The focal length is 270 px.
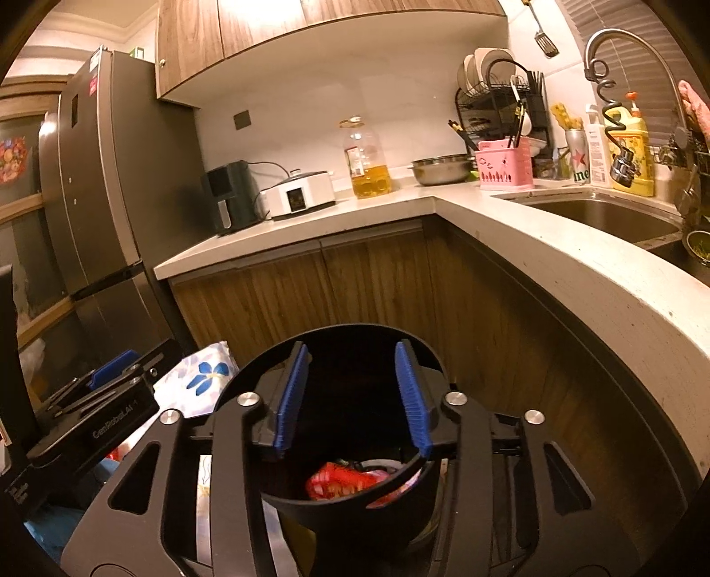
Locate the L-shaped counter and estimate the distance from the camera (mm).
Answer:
[555,266], 189 mm

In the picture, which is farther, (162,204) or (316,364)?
(162,204)

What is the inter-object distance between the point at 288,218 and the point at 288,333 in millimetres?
412

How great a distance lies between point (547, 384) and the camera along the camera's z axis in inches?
10.11

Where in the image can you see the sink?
[599,218]

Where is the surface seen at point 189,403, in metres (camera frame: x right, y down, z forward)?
(-0.262, 0.194, 0.347)

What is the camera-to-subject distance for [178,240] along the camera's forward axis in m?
0.951

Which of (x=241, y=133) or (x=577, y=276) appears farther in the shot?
(x=241, y=133)

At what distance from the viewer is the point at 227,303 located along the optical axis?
33.33 inches

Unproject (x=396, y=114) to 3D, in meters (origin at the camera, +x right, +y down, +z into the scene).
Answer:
(0.208, -0.770, 1.058)

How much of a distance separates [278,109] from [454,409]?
54.12 inches

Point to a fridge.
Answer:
(102, 200)

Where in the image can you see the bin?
(311,506)

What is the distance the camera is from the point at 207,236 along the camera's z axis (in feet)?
3.804

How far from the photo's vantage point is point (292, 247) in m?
0.762

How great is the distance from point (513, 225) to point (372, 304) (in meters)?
0.578

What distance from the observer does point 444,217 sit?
57.8 cm

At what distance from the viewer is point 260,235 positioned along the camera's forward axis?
73.6 centimetres

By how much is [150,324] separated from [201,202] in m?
0.666

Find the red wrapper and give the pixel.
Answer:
(337, 482)

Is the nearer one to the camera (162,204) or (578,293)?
(578,293)

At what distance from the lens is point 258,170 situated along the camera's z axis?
46.28 inches
